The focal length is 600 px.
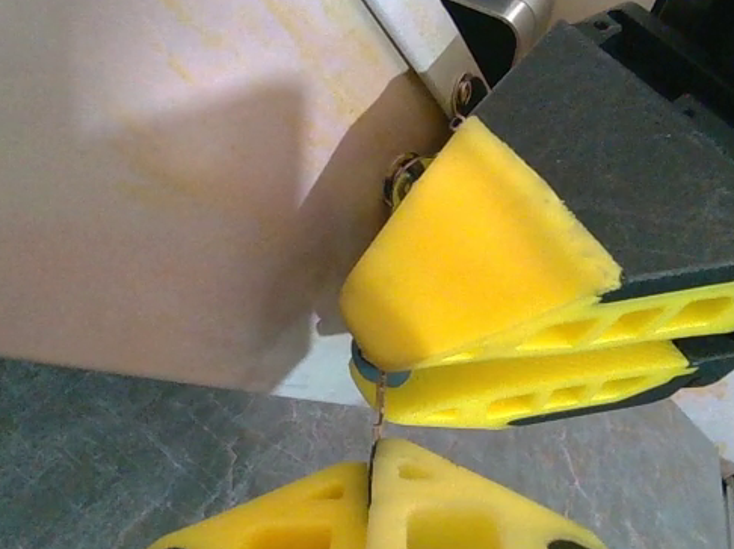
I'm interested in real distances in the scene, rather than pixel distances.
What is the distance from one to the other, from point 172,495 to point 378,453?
5.86 inches

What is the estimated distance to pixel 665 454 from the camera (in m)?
0.55

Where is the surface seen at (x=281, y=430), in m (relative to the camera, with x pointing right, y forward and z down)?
(-0.038, 0.264, 0.069)

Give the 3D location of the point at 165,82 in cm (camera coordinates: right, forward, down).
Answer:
(-2.6, 7.4, -2.5)

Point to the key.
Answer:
(375, 436)

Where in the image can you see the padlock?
(367, 380)

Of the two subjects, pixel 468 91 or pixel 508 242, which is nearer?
pixel 508 242

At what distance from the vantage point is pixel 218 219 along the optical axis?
0.09m

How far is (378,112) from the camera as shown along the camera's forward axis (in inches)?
4.26

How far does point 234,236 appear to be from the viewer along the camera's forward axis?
0.312 ft

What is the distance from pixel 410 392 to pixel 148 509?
135 millimetres

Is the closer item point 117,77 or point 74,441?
point 117,77

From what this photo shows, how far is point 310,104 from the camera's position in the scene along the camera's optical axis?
0.311 ft

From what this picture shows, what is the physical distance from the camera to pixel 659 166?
0.09 metres

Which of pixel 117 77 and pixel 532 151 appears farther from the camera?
pixel 532 151

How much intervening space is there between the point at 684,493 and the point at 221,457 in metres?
0.45

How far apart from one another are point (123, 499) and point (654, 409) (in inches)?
22.21

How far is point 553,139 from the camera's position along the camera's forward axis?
9.2cm

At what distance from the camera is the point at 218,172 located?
0.09 m
